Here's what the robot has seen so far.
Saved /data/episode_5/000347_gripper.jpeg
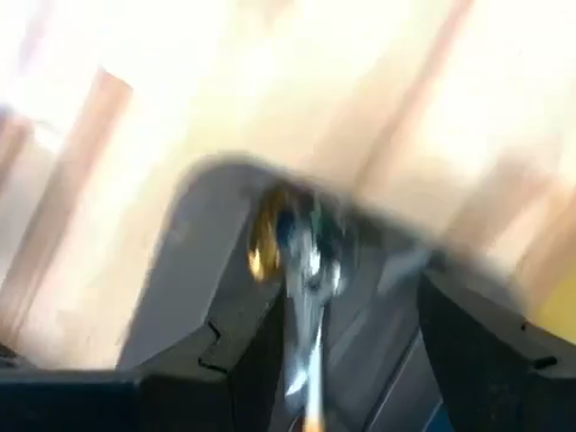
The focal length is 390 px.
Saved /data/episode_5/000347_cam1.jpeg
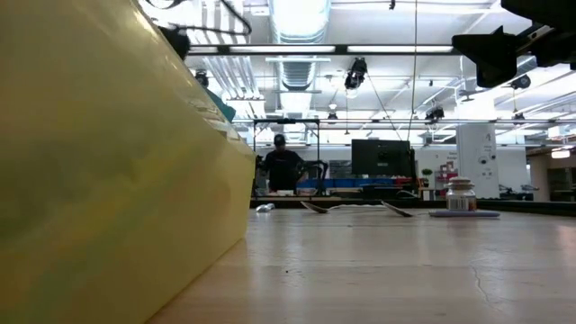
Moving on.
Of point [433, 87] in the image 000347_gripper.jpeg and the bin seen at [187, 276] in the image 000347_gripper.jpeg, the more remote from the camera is the bin seen at [187, 276] in the image 000347_gripper.jpeg.
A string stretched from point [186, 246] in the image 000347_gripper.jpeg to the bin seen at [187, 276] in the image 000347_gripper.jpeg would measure 1.9 cm.
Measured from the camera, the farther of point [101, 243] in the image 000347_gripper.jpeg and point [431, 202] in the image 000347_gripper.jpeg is point [101, 243] in the image 000347_gripper.jpeg.
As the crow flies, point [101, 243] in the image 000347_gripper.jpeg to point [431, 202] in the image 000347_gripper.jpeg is 20.6 cm.
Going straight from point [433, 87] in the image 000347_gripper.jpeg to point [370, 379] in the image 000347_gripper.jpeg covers 17.4 cm.
